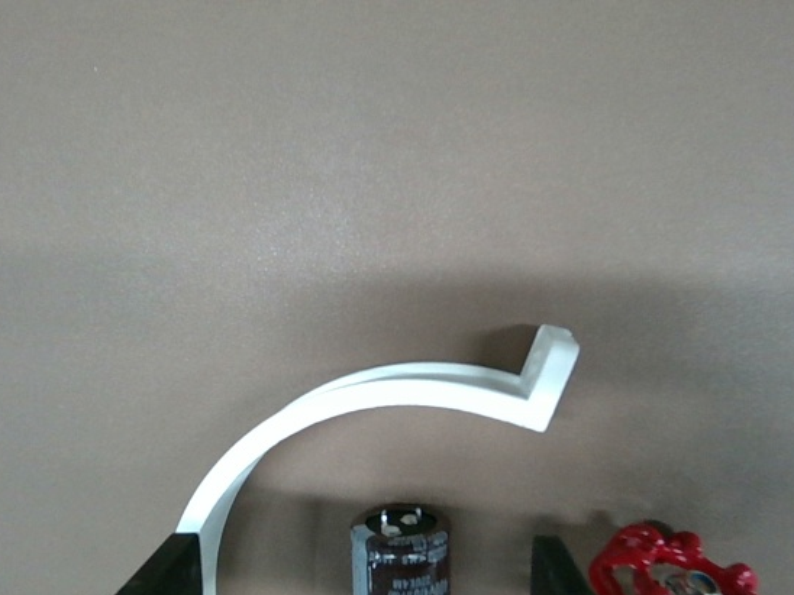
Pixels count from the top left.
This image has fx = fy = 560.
[request] In the camera image, which way should you not move to go from the electrolytic capacitor toward the red valve, left or right?
A: right
B: left
[reply] B
[request] From the camera's view, is the claim 'the red valve is not right of the white bracket' mistaken?
A: yes
B: no
[reply] A
[request] If a loop walks image rows from top to bottom, which of the red valve or the white bracket does it hit first?
A: the red valve
B: the white bracket
[reply] B
